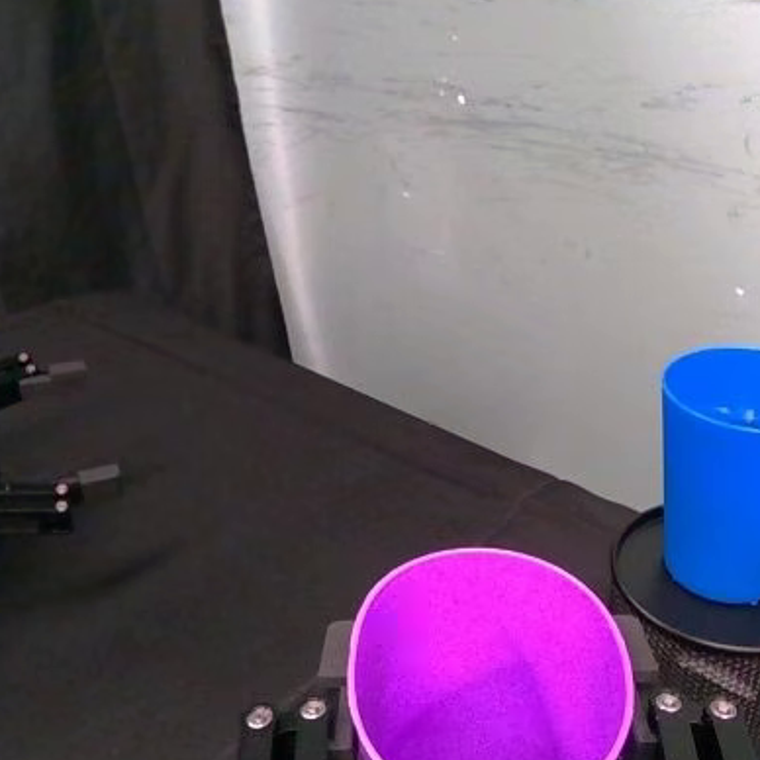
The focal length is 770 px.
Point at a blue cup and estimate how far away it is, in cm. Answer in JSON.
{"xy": [735, 476], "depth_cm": 25.5}
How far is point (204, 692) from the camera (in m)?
0.377
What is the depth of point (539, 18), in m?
0.716
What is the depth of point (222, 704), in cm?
37.1
